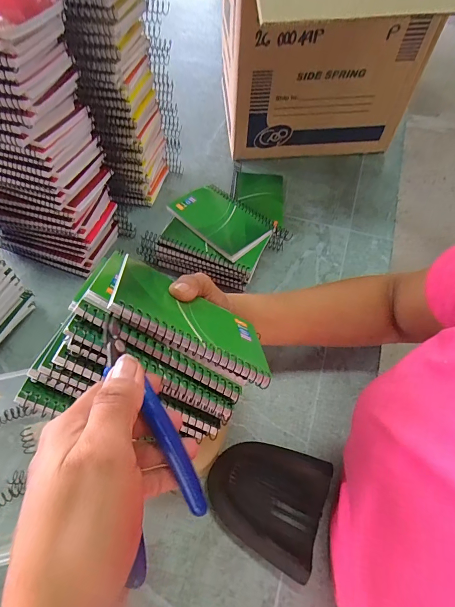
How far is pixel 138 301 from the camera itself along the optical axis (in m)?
0.23

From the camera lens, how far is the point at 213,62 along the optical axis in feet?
2.67

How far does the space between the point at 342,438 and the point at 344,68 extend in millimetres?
519

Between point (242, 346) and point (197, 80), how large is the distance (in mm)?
707

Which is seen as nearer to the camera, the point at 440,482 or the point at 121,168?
the point at 440,482

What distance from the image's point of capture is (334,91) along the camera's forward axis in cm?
53.6

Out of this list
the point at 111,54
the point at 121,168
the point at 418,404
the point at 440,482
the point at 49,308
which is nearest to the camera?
the point at 440,482

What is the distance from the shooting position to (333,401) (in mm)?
403

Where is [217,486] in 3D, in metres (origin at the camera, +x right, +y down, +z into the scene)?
(-0.010, 0.175, 0.334)

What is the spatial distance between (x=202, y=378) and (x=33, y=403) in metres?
0.12

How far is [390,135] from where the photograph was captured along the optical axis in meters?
0.62

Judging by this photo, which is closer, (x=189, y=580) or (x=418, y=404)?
(x=418, y=404)

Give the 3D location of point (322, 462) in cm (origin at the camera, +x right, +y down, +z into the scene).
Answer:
(9.2, 15.5, 34.6)

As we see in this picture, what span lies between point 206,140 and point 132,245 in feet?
0.92

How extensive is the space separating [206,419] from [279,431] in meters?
0.15

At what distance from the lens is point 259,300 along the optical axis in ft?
1.19

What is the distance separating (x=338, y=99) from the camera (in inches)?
21.64

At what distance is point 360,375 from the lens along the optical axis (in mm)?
419

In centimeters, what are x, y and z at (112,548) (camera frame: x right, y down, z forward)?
(-4.0, 8.4, 11.9)

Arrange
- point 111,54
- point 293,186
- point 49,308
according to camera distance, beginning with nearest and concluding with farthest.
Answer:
point 111,54 → point 49,308 → point 293,186

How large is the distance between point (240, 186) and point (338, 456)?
41.8 centimetres

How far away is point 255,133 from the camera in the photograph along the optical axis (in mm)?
591

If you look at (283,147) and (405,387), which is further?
(283,147)
